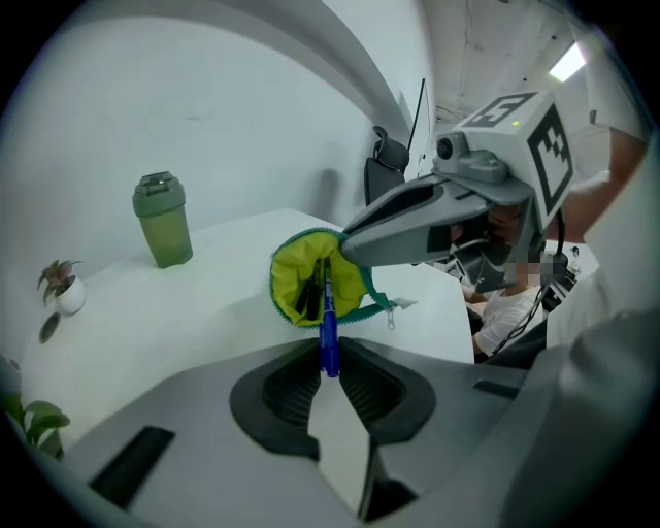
Depth estimate for the dark pen @ <312, 301>, please.
A) 14.3 centimeters
B) 20.5 centimeters
C) 29.3 centimeters
A

Depth estimate for pixel <381, 192>, please.
A) 103.7 centimeters
B) 62.4 centimeters
C) 37.5 centimeters
B

Depth estimate for pixel <378, 317>, please.
A) 6.1 centimeters
B) 11.2 centimeters
C) 20.7 centimeters
D) 3.3 centimeters
C

Depth estimate for pixel <357, 371>, please.
A) 8.0 centimeters
B) 3.7 centimeters
A

